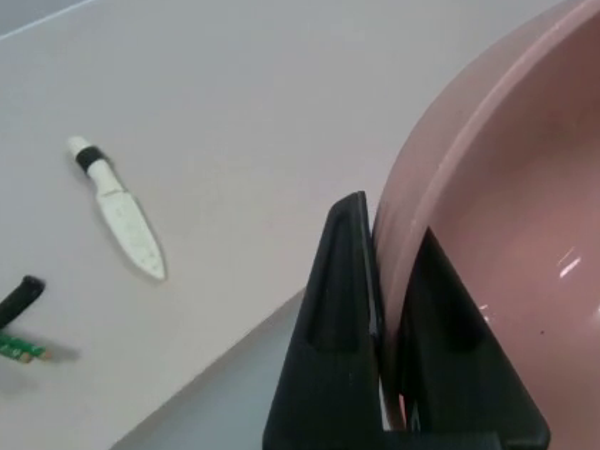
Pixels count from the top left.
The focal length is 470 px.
Of the two, pixel column 104, row 94 and pixel column 355, row 288, which one is farther back?
I think pixel column 104, row 94.
Of the two, pixel column 37, row 440 and pixel column 164, row 134, which one is farther back?
I think pixel column 164, row 134.
Of the two, pixel column 409, row 346 and pixel column 203, row 175, which one is farther back?
I think pixel column 203, row 175.
Estimate how far from the lens pixel column 153, row 314 is. [cm] Round it.
Estimated at 33 centimetres.
So how far is pixel column 355, row 288 from pixel column 153, row 314 (cm)? Round it.
They're about 27 centimetres apart.
In three-dimensional space, how far apart are pixel column 409, row 346 and pixel column 164, row 134 (cm)? Round it.
Close to 44 centimetres.
